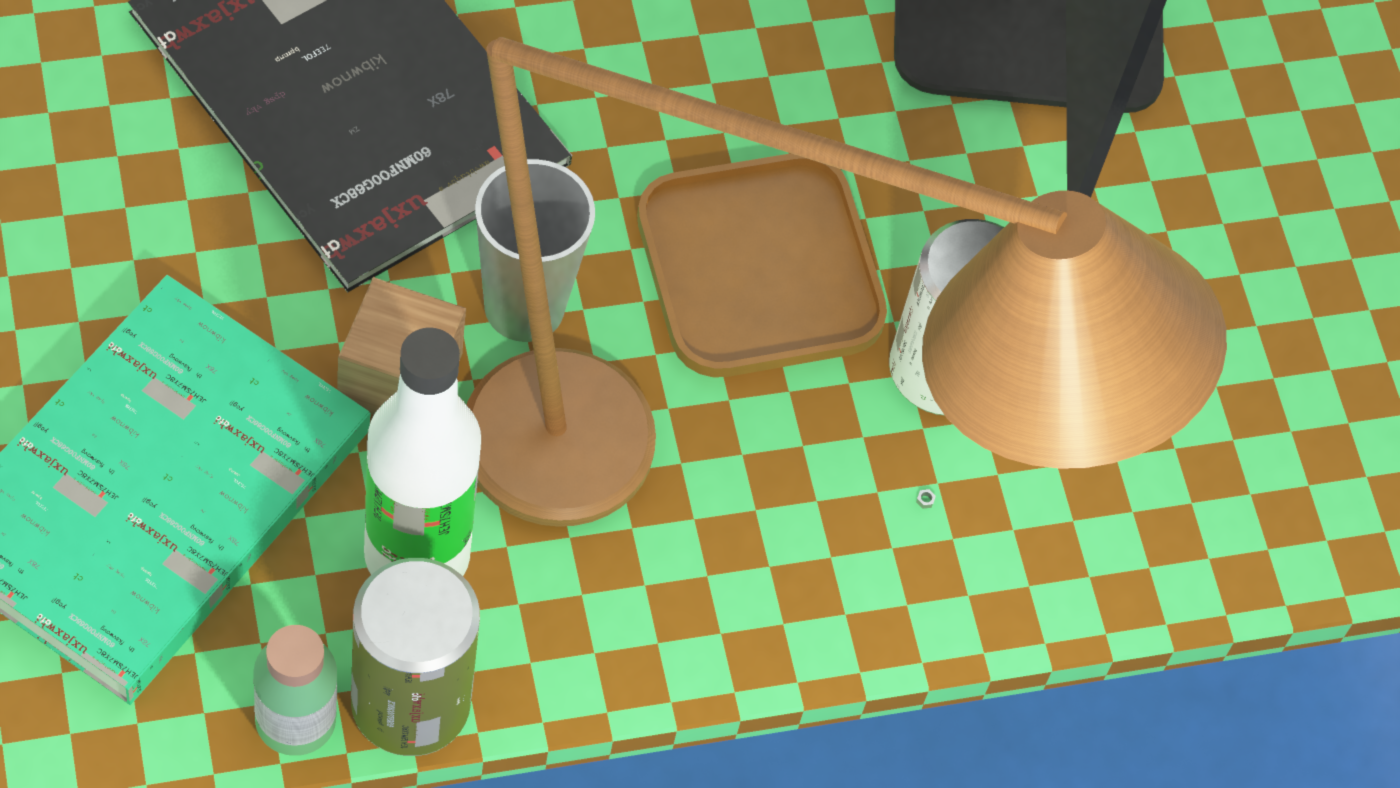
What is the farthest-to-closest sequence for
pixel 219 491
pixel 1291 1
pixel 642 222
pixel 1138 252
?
1. pixel 1291 1
2. pixel 642 222
3. pixel 219 491
4. pixel 1138 252

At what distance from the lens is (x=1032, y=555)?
6.404ft

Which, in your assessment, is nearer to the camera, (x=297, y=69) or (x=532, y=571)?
(x=532, y=571)

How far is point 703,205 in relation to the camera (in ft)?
6.69

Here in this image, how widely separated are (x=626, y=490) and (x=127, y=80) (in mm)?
407

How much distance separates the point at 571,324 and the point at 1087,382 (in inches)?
20.43

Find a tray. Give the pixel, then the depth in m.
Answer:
(760,265), 2.023 m

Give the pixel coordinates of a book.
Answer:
(349, 115)

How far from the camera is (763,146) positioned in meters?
2.07

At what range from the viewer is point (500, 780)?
252.8 cm

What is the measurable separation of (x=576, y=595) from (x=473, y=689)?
0.08 metres

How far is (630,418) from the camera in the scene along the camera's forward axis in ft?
6.39

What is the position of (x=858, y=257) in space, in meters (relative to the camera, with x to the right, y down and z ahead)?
(0.095, -0.082, 2.033)

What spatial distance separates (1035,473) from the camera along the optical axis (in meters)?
1.98

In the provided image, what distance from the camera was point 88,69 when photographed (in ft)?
6.71

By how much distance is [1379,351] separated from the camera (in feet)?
6.70

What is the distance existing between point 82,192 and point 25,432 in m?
0.17

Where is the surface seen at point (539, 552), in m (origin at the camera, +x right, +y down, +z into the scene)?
(-0.091, 0.090, 1.921)

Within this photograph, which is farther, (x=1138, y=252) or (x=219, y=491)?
(x=219, y=491)
